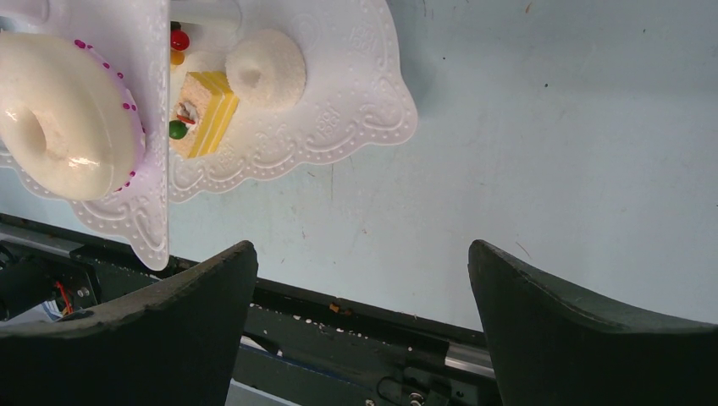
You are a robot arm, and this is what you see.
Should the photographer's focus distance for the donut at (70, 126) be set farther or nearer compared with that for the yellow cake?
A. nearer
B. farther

A

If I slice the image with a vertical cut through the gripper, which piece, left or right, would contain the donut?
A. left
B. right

A

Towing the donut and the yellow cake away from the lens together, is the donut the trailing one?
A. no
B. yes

B

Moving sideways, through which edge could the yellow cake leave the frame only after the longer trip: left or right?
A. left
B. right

B

